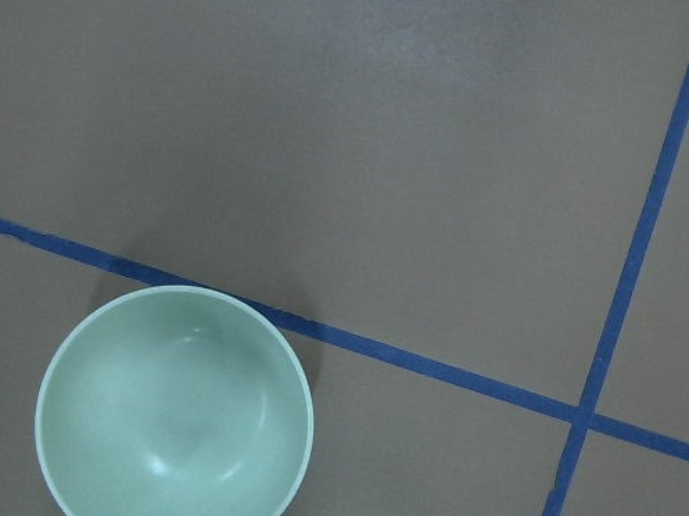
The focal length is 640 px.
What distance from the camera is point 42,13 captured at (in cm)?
36.3

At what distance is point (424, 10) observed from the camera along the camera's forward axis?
0.373 metres

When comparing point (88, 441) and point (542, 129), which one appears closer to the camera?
point (88, 441)

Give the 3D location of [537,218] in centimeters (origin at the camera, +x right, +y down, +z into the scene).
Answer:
(11.3, -2.3, 37.7)

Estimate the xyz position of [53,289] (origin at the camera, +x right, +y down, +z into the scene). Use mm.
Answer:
(-167, 18, 365)

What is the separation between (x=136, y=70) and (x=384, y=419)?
24.8 centimetres

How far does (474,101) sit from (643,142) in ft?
0.337

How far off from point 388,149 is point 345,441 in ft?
0.562

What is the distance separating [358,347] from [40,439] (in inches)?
6.77

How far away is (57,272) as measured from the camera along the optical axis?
1.198ft

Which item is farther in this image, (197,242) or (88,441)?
(197,242)

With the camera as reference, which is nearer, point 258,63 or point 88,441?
point 88,441

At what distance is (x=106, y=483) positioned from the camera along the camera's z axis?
0.338 m

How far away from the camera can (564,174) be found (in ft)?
1.239

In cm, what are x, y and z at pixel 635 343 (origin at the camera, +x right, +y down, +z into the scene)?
(17.0, 5.0, 38.0)

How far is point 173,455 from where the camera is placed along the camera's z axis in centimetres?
35.9

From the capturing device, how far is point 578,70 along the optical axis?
1.239 feet

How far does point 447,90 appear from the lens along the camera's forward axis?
37.4cm

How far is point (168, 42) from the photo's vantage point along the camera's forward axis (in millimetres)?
367

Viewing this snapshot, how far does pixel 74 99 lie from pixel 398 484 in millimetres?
291

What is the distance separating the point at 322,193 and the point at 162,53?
0.123 m
